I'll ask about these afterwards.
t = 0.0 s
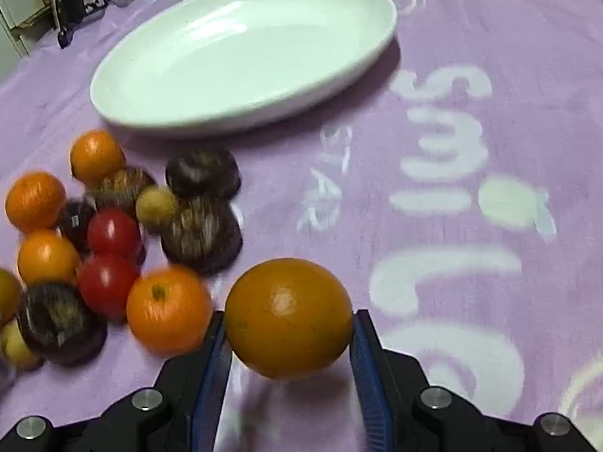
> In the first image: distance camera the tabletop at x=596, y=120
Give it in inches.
7.8 in
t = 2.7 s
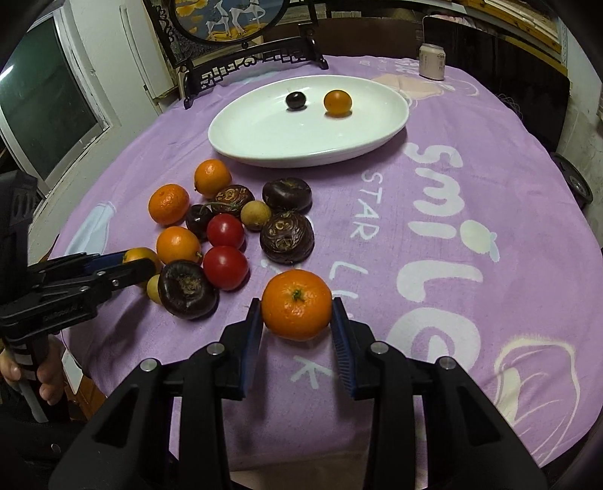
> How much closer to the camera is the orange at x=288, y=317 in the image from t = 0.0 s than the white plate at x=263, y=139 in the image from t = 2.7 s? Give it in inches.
6.5 in
